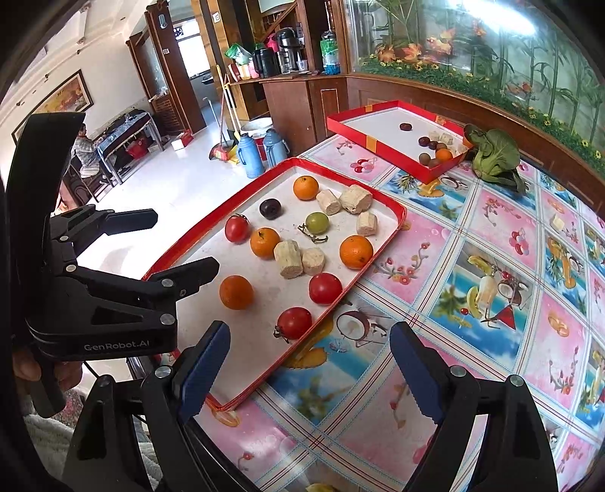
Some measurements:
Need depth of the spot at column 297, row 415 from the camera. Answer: 6.9 inches
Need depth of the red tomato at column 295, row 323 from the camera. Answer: 8.0 inches
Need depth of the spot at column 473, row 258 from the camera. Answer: 9.5 inches
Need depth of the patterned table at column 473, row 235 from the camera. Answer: 10.3 inches
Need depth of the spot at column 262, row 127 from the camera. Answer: 63.7 inches
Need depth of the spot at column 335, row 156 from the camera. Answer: 15.5 inches
